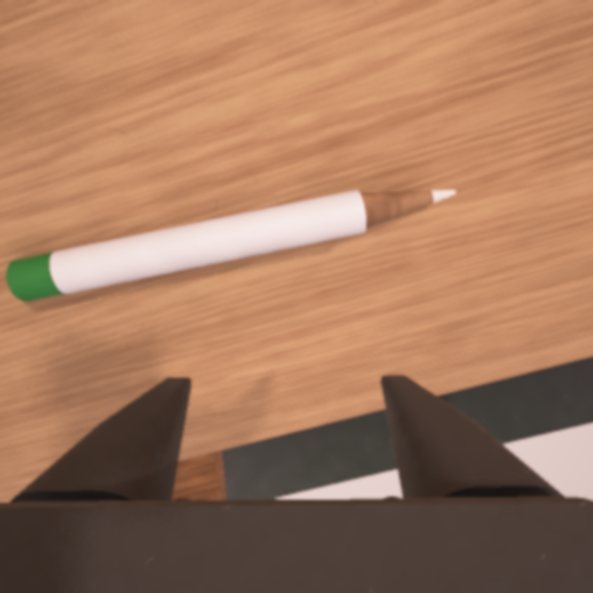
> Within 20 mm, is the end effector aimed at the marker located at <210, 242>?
no
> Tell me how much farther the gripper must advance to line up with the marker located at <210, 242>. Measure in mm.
approximately 30 mm
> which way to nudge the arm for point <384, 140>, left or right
right
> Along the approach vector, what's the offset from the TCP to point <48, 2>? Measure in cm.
approximately 1.2 cm
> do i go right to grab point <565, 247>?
yes
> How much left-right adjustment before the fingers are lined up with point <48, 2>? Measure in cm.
left 4.6 cm
